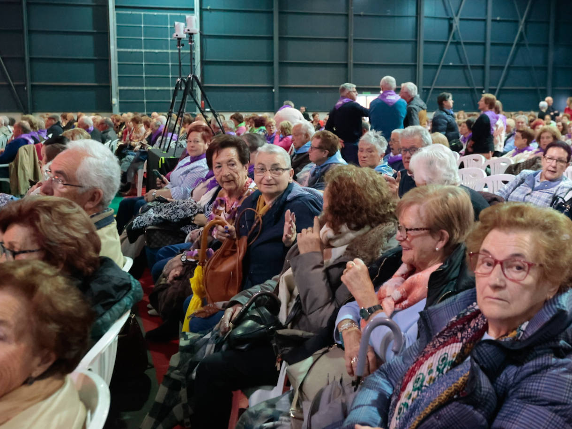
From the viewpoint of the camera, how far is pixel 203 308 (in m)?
2.81

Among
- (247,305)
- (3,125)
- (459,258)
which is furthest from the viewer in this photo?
(3,125)

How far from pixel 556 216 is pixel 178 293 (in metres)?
2.30

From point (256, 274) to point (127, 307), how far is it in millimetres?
1097

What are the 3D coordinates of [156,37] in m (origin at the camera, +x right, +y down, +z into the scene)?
(-3.59, -4.92, 16.97)

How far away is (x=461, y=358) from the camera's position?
1.43 metres

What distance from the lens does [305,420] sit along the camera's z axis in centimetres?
176

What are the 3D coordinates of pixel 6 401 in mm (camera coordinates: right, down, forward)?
(-597, 400, 1309)

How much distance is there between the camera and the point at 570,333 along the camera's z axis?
128 cm

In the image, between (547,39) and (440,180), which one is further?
(547,39)

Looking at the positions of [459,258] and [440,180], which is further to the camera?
[440,180]

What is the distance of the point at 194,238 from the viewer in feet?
12.3

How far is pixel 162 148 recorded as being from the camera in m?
6.76

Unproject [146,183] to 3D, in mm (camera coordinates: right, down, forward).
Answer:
(-1411, -311, 6205)

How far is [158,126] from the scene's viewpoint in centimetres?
976

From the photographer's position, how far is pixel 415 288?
76.9 inches

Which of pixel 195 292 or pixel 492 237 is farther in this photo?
pixel 195 292

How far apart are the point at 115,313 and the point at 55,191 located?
1045mm

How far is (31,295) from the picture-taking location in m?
1.35

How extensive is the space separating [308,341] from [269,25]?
656 inches

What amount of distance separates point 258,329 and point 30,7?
1693 centimetres

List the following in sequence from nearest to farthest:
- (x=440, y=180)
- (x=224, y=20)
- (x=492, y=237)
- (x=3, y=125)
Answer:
(x=492, y=237)
(x=440, y=180)
(x=3, y=125)
(x=224, y=20)

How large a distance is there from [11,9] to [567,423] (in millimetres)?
18208
